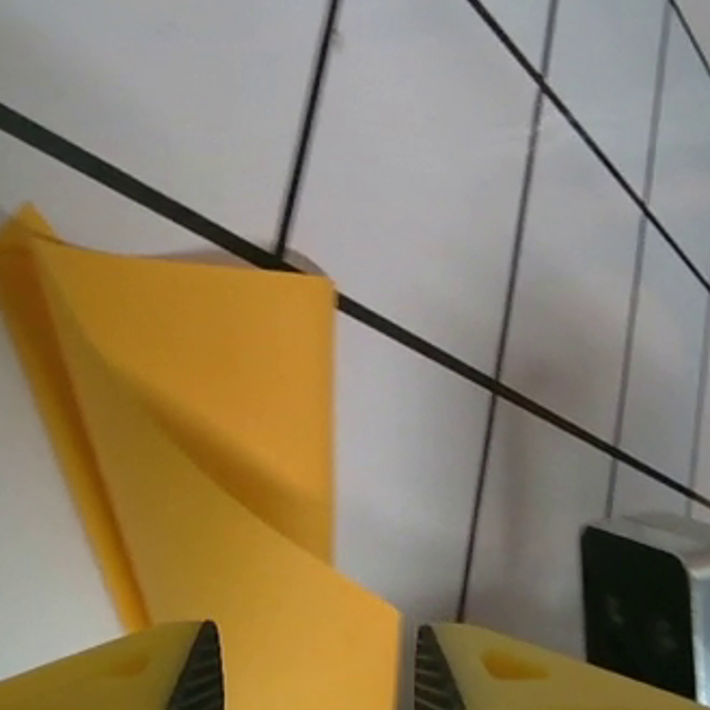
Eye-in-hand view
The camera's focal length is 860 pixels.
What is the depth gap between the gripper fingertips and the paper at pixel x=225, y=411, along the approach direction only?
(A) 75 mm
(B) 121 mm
A
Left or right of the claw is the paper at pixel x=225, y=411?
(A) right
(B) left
B
